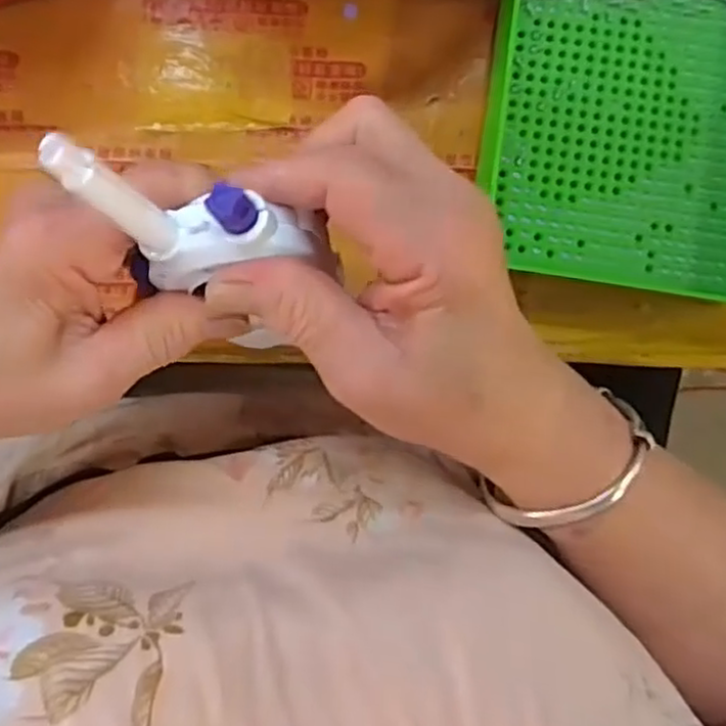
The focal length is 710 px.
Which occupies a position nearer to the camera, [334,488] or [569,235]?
[334,488]

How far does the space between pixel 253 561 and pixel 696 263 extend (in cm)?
25.0

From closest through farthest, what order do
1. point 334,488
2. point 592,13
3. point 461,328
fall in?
point 461,328
point 334,488
point 592,13

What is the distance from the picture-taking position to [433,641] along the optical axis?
230 millimetres

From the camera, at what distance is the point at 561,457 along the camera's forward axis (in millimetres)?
264

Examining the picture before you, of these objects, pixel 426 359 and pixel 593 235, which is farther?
pixel 593 235

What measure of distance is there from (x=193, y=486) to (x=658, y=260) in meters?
0.242

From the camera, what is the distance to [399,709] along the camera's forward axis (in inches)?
8.46

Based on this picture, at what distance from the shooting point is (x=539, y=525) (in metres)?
0.284

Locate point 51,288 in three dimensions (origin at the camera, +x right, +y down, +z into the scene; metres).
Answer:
(-0.093, -0.022, 0.204)

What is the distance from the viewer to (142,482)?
0.307 m

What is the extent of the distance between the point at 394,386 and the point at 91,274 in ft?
0.327

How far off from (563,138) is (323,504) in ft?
0.676

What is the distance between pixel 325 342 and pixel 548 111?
0.641 feet

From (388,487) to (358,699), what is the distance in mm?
99

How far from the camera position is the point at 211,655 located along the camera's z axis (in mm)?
224

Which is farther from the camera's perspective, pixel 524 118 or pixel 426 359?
pixel 524 118

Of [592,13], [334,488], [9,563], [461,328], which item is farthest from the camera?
[592,13]

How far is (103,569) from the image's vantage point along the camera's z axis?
25.7 centimetres

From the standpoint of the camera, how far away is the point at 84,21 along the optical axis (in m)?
0.321

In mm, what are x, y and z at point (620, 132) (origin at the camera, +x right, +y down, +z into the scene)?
(125, -114, 348)

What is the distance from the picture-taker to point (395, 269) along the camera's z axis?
211 mm

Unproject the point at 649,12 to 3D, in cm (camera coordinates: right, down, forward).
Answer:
(14.0, -17.2, 34.0)
